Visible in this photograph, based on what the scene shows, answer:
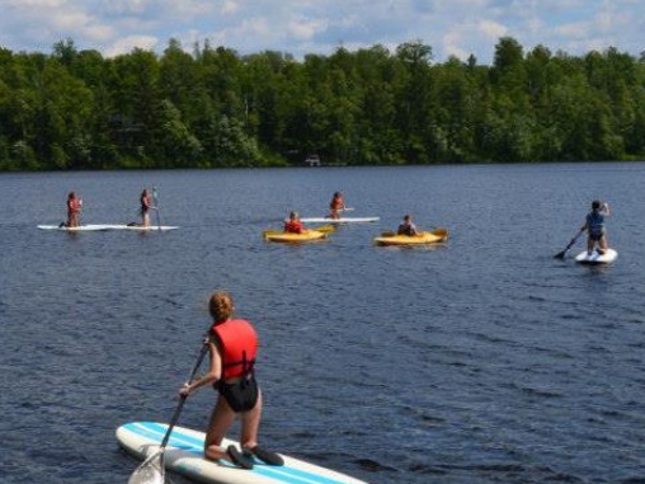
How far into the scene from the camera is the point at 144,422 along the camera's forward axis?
65.0 feet

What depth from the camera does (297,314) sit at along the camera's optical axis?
109ft

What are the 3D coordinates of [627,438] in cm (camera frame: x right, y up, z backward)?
(484, -313, -1971)

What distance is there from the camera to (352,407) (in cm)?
2187

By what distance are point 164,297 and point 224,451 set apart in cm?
1976

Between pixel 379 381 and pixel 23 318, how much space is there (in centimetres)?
1260

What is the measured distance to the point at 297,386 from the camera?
23601 mm

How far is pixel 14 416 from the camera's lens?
21.1m

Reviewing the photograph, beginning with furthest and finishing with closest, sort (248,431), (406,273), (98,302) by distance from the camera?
1. (406,273)
2. (98,302)
3. (248,431)

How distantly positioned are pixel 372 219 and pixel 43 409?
4607 centimetres

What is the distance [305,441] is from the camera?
19.7m

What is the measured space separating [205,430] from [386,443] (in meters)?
3.18

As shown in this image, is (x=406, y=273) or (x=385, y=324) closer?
(x=385, y=324)

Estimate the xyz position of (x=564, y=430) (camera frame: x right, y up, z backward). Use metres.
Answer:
(3.95, -3.08, -20.22)

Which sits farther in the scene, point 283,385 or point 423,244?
point 423,244

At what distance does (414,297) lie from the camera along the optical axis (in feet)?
119

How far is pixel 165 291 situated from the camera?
38.3 meters

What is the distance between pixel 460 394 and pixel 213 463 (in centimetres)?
688

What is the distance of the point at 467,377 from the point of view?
24.3 metres

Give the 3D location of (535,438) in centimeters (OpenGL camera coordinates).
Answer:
(338, -314, -1965)

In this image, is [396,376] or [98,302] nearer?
[396,376]

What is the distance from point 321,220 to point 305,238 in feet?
40.7

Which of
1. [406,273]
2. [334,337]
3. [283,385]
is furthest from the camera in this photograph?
[406,273]
